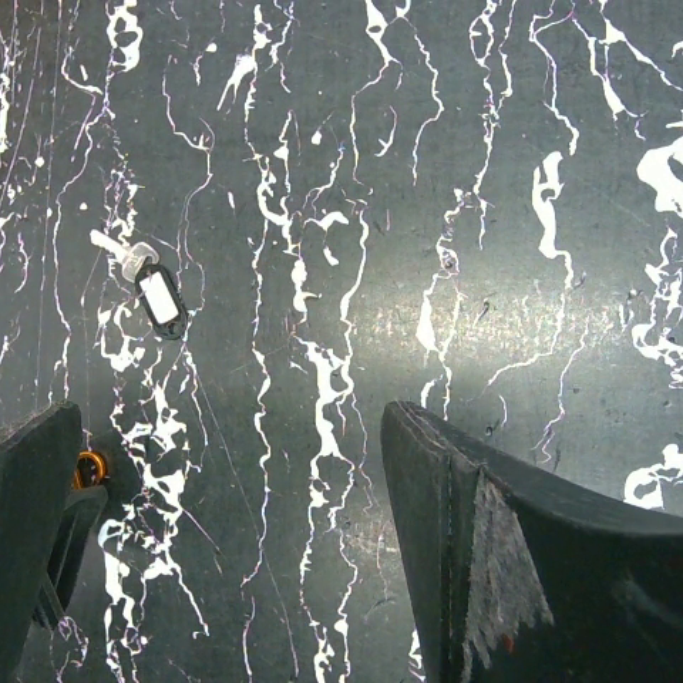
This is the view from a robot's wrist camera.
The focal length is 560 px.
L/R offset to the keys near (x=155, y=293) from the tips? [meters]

0.052 meters left

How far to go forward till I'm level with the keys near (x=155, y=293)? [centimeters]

About 15.9 centimeters

